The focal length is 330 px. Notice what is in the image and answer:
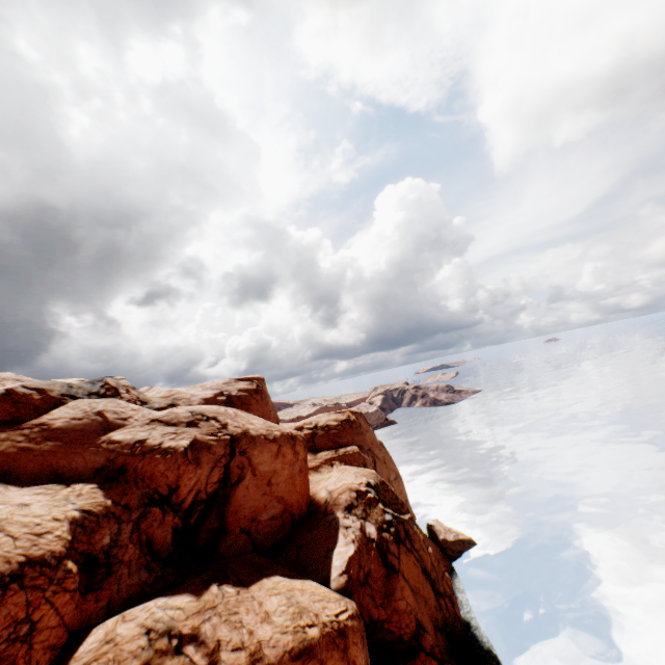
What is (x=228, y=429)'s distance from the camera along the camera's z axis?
2873cm

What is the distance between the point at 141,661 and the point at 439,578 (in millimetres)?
26383

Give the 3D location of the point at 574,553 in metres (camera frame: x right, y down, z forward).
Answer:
(27.84, 25.44, 38.31)

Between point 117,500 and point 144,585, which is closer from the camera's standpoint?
point 144,585

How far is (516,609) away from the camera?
3266cm

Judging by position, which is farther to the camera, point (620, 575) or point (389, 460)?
point (389, 460)

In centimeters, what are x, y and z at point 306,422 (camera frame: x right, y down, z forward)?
(-408, 1385, 5122)

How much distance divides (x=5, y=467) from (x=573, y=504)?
6353 cm

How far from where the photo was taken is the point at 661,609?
2919 cm

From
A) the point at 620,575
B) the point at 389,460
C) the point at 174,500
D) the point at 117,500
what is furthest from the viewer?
the point at 389,460

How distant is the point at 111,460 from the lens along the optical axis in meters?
22.8

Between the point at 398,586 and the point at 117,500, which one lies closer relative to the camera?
the point at 117,500

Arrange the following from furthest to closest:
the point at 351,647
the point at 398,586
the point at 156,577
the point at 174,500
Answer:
1. the point at 398,586
2. the point at 174,500
3. the point at 156,577
4. the point at 351,647

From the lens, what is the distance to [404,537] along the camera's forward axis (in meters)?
28.8

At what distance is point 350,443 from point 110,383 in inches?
1269

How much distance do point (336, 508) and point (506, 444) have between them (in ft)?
210

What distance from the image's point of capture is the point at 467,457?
75.3 m

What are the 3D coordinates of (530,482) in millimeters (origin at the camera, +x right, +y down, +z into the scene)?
(33989, 25781, 57094)

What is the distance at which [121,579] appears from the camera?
59.7 feet

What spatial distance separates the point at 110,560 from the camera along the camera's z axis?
18594 mm

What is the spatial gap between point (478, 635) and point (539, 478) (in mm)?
35360

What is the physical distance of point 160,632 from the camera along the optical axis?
15.2 meters

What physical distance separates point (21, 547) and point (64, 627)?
4.12 meters
